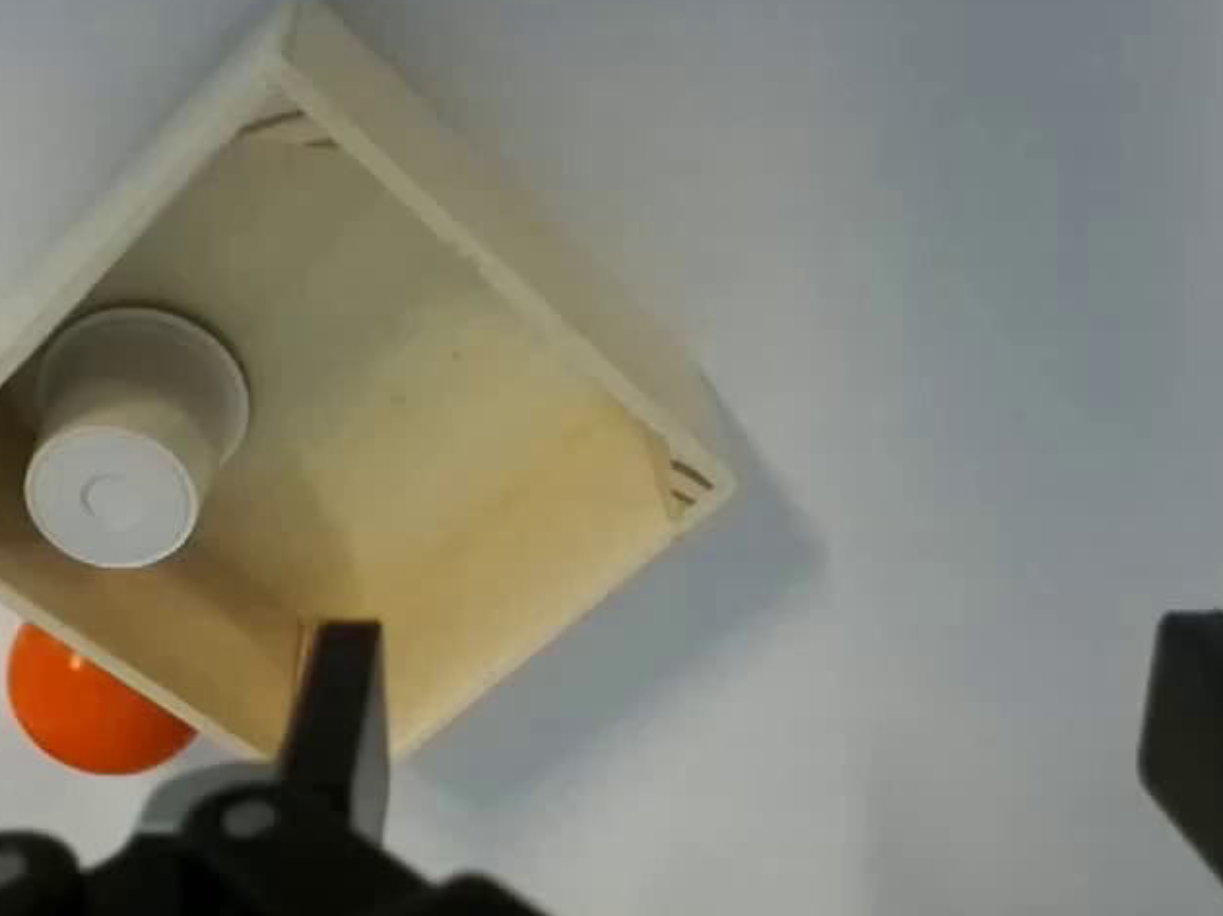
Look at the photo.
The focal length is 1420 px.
Going from the small white cup at <138, 410> to the orange ball at <96, 707>, what are the camera-frame left/right, up/down and forward/back distances?
[1] right by 2.2cm, down by 7.0cm and forward by 4.6cm
[2] left by 2.2cm, down by 7.0cm and forward by 4.6cm
[3] right by 2.2cm, up by 7.0cm and forward by 4.6cm
[4] left by 2.2cm, up by 7.0cm and forward by 4.6cm
Answer: 2
Please state how far the orange ball at <96, 707> has to travel left/right, up/down and forward/back, in directions relative to the camera, to get to the small wooden box at <459, 429>.
[1] right by 8.8cm, down by 6.8cm and forward by 1.0cm
[2] right by 8.8cm, up by 6.8cm and forward by 1.0cm
[3] left by 8.8cm, up by 6.8cm and forward by 1.0cm
[4] left by 8.8cm, down by 6.8cm and forward by 1.0cm
Answer: 2
I'm curious, is the small white cup wider than 9cm?
[1] No
[2] Yes
Answer: 1
